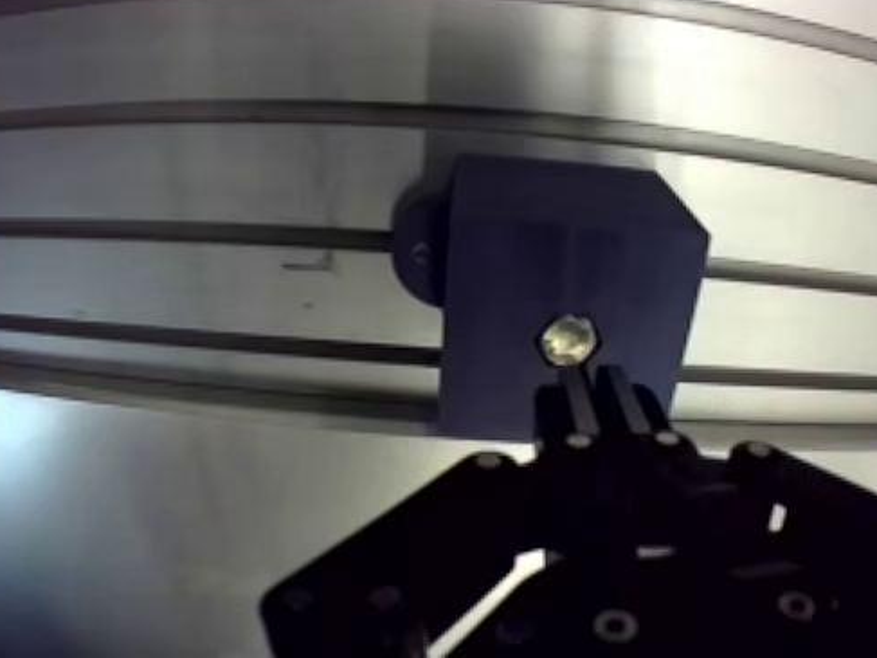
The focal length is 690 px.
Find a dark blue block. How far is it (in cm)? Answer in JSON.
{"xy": [577, 237], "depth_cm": 18.7}
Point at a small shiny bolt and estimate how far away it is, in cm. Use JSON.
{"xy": [568, 336], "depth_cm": 20.0}
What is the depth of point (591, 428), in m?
0.146
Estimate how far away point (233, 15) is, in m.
0.223
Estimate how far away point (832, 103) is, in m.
0.232
